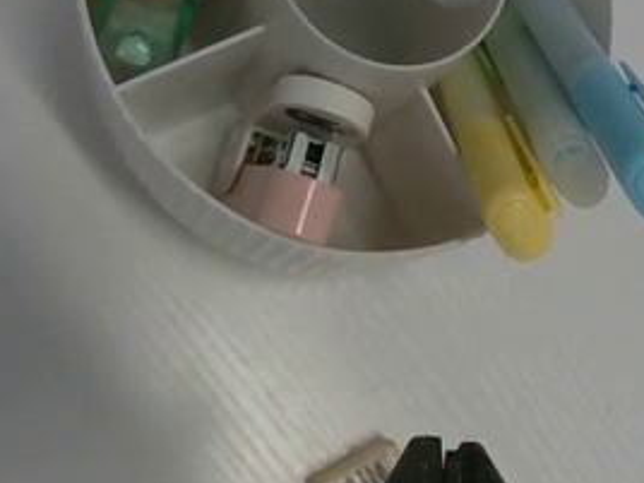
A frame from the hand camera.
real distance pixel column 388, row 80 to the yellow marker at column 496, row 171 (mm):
35
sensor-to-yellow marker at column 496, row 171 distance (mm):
238
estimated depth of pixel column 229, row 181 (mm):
266
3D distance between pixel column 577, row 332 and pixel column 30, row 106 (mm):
212
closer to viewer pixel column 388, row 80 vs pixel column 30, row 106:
pixel column 388, row 80
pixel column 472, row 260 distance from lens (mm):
355
